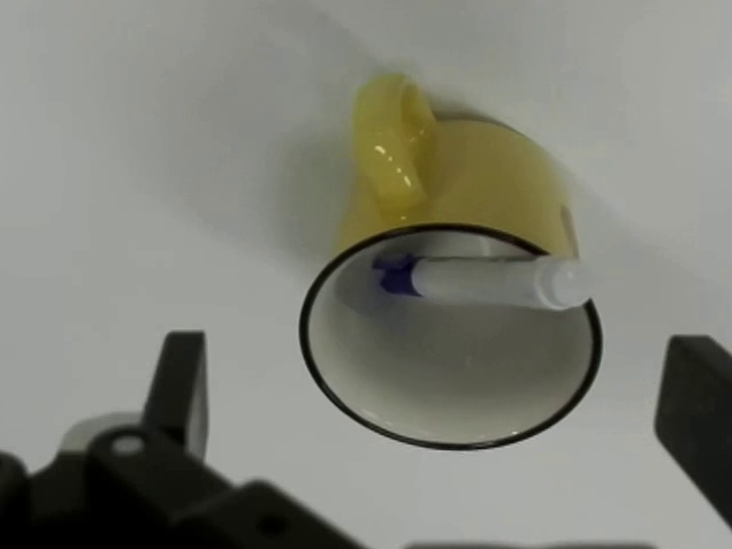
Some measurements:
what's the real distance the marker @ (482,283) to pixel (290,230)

~121 millimeters

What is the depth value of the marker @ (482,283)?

Roughly 267 millimeters.

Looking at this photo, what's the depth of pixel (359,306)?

The depth is 328 millimeters.

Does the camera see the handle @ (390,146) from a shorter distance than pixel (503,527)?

Yes

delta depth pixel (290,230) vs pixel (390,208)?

Estimated 99 millimeters.

